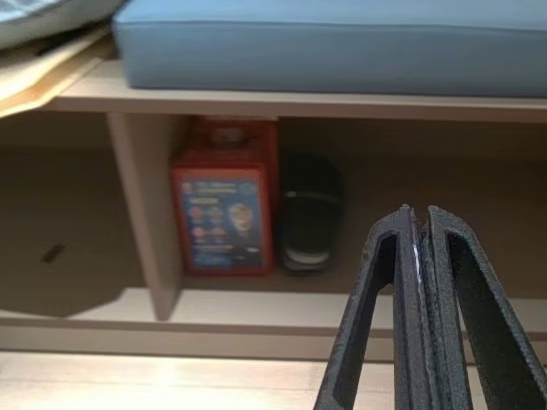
Question: I'd like the distance from the camera to the surface at (x=253, y=218).
Answer: 38.5 inches

Question: Which of the surface at (x=337, y=57) and the surface at (x=222, y=243) is at the greater distance from the camera?
Answer: the surface at (x=222, y=243)

Question: What's the camera's distance to the surface at (x=368, y=210)?
Answer: 45.3 inches

Question: How far into the scene is the surface at (x=284, y=245), counting from the camera?
Answer: 39.5 inches

Question: nearer the camera? the surface at (x=236, y=98) or the surface at (x=363, y=208)
Answer: the surface at (x=236, y=98)

